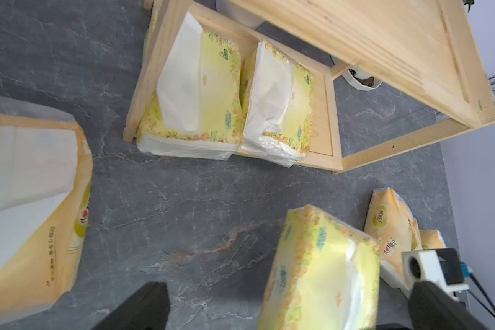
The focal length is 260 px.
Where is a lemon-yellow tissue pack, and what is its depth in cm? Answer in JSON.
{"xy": [320, 296], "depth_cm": 20.4}
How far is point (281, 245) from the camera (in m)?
0.235
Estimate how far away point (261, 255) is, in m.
0.318
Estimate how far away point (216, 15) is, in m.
0.353
